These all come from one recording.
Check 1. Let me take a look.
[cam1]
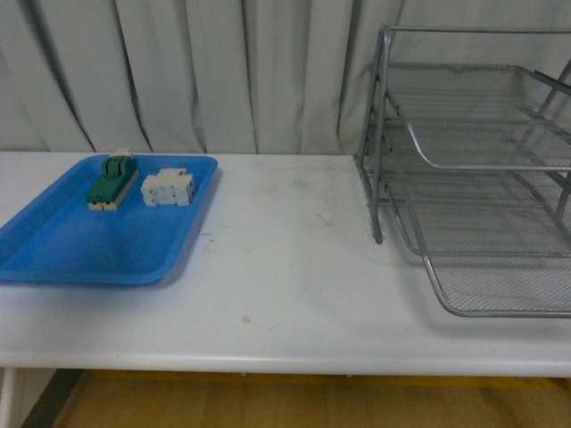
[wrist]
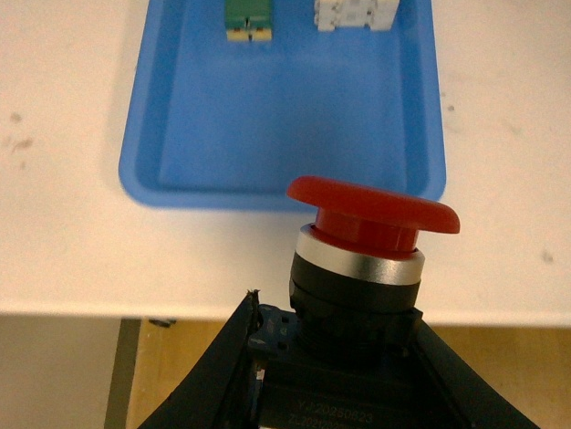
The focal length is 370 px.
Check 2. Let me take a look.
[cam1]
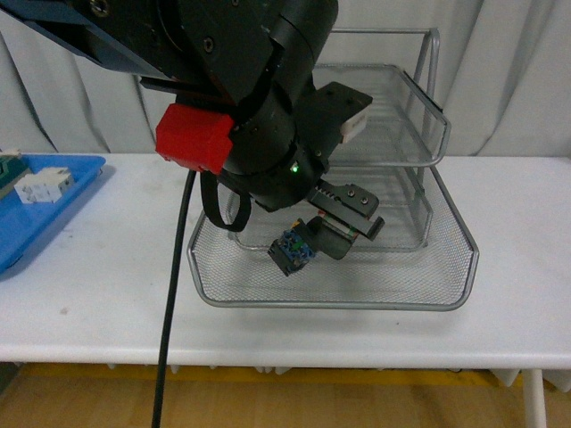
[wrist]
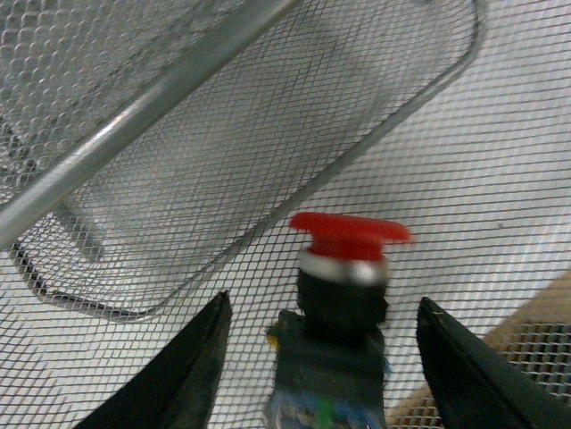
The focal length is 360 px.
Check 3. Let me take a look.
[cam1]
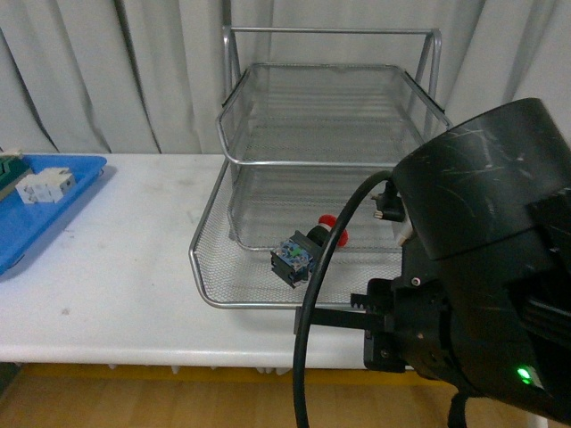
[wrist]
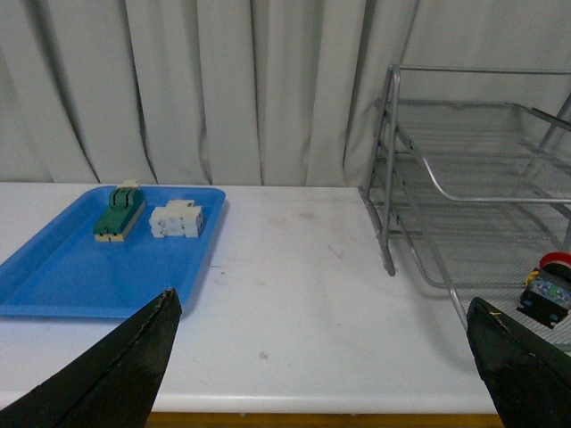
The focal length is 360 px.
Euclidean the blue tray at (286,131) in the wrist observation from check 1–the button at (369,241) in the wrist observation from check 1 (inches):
10.6
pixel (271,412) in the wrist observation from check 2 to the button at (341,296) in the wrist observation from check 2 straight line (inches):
1.6
